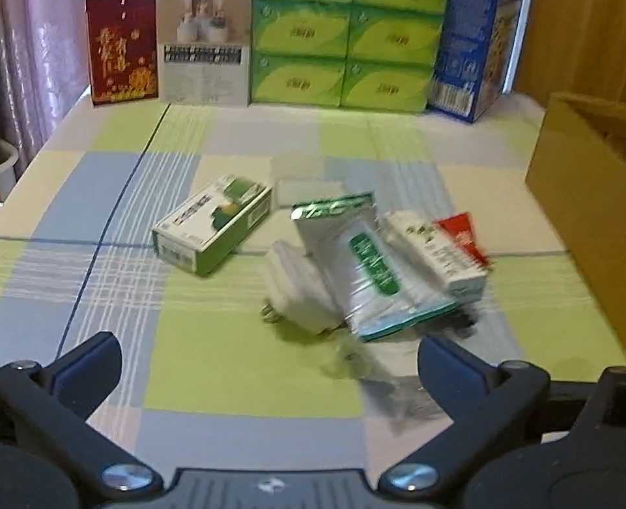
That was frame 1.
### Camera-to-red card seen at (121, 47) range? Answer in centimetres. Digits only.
58.8

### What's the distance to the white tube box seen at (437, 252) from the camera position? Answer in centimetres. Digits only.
39.7

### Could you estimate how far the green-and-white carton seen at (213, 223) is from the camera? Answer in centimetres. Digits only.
41.7

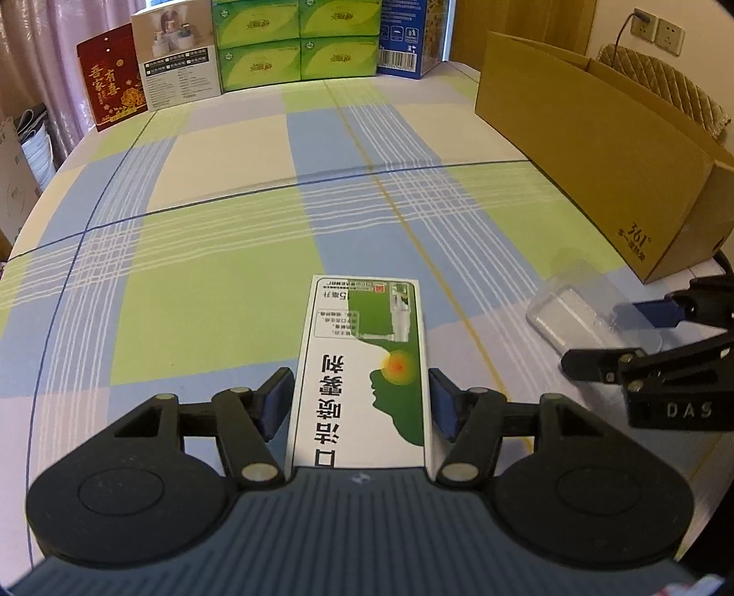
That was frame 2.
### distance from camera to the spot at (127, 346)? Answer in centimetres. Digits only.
17.8

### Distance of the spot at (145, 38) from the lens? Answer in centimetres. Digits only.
33.3

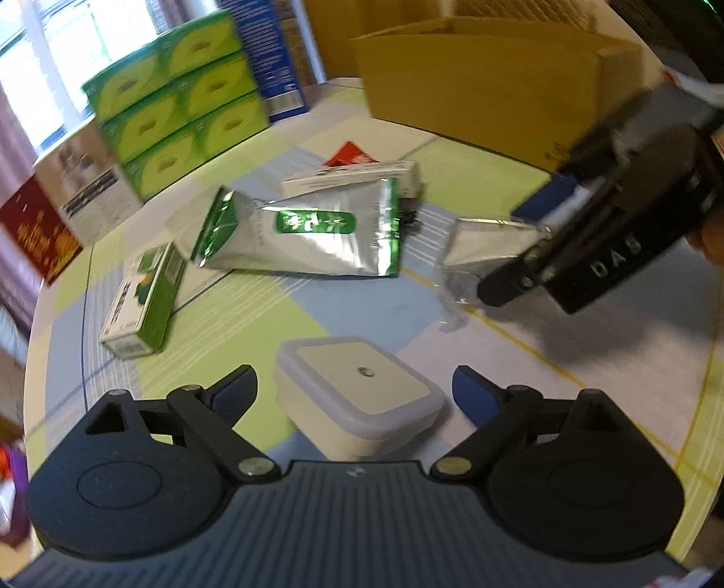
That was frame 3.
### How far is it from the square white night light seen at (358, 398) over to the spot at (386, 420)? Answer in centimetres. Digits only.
1.3

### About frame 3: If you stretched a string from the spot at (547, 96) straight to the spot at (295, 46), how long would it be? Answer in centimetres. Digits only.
52.8

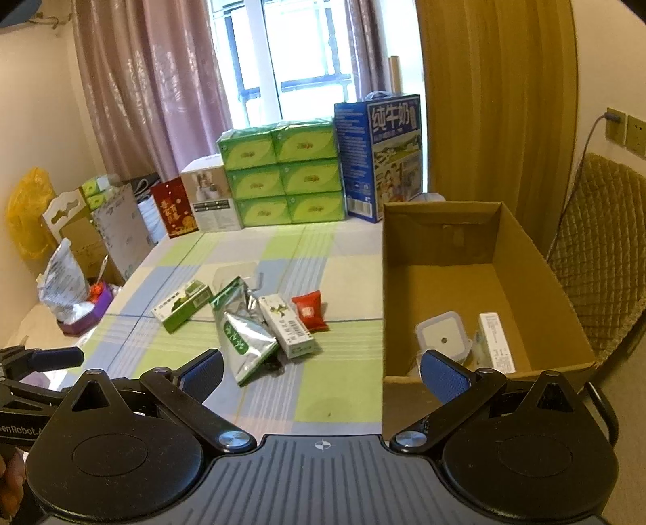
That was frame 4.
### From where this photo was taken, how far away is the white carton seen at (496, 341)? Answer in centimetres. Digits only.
29.9

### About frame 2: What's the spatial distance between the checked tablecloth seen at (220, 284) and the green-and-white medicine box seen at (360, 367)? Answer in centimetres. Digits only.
12.5

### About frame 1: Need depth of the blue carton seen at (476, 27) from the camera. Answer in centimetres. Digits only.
61.5

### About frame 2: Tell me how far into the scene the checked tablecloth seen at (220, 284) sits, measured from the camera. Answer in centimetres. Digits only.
21.3

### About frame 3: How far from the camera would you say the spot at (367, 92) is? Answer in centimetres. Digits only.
42.7

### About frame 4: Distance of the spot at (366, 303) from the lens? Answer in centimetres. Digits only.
49.3

